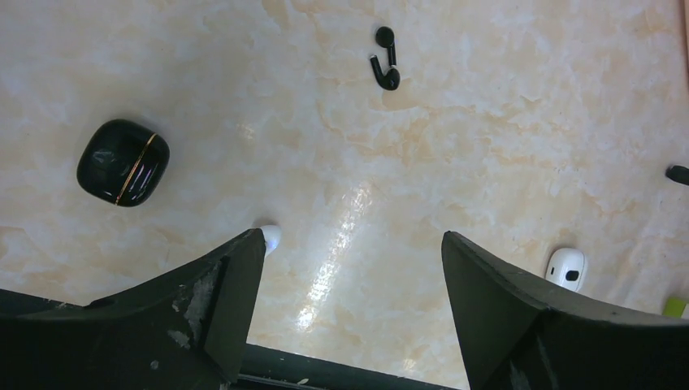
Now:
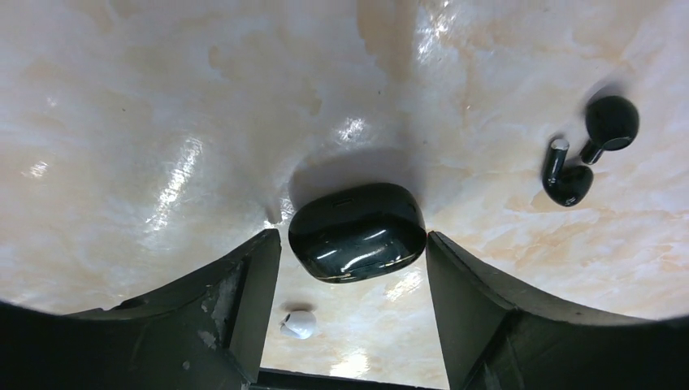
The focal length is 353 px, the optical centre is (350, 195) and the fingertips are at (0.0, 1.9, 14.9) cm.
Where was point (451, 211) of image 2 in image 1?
[340, 112]
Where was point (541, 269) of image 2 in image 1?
[423, 167]
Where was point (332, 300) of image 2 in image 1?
[290, 215]
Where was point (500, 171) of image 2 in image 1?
[354, 80]
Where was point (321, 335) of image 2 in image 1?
[291, 273]
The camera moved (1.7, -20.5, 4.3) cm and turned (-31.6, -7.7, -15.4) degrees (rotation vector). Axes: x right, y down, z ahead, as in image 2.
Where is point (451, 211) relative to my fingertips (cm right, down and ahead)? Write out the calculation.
Same point in image 1: (340, 112)
Lens distortion: small
With the camera's turn undone = (340, 112) rotated by (31.6, 7.7, 15.4) degrees = (458, -148)
Shift in y = -148 - 211 = -359 px
Pixels from centre = -148 - 195 = -343 px
Depth = (focal length * move down - pixels from centre * move ahead) / shift = (353 * (-20.5) - (-343) * 4.3) / (-359) = (-7236.5 - (-1474.9)) / (-359) = -5761.6 / (-359) = 16.0 cm
Right of the camera = (x - centre x) * depth / focal length = (451 - 350) * 16.0 / 353 = 4.6 cm
Down from the camera = (y - centre y) * depth / focal length = (211 - 195) * 16.0 / 353 = 0.7 cm
Offset = (right, down, depth) - fingertips = (4.6, 0.7, 16.0) - (0.0, 1.9, 14.9) = (4.6, -1.2, 1.1) cm
Would the fingertips close on that exact spot? no
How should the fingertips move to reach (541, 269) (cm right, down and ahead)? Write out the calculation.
Same point in image 1: (423, 167)
Lens distortion: small
With the camera's turn undone = (423, 167) rotated by (31.6, 7.7, 15.4) degrees = (534, -30)
Shift in y = -30 - 269 = -299 px
Pixels from centre = -30 - 195 = -225 px
Depth = (focal length * move down - pixels from centre * move ahead) / shift = (353 * (-20.5) - (-225) * 4.3) / (-299) = (-7236.5 - (-967.5)) / (-299) = -6269 / (-299) = 21.0 cm
Right of the camera ≈ 11.5 cm
Down from the camera ≈ 4.5 cm
Offset = (right, down, depth) - fingertips = (11.5, 4.5, 21.0) - (0.0, 1.9, 14.9) = (11.5, 2.6, 6.1) cm
Would the fingertips close on that exact spot? no
